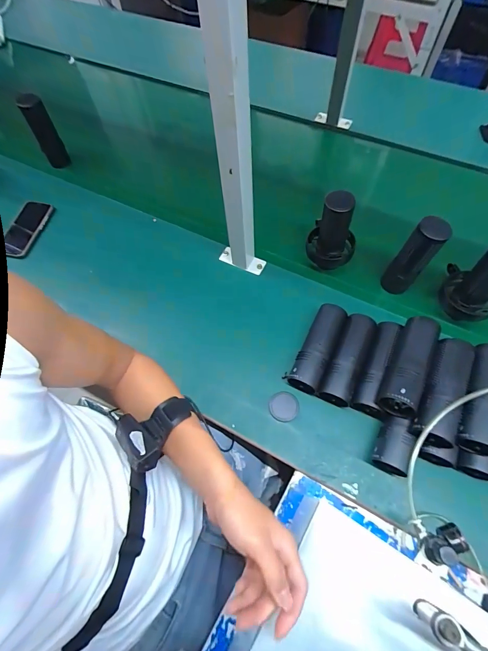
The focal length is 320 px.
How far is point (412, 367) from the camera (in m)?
0.487
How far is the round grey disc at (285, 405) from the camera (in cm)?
56.5
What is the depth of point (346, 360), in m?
0.552
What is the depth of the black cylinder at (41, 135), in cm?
82.5
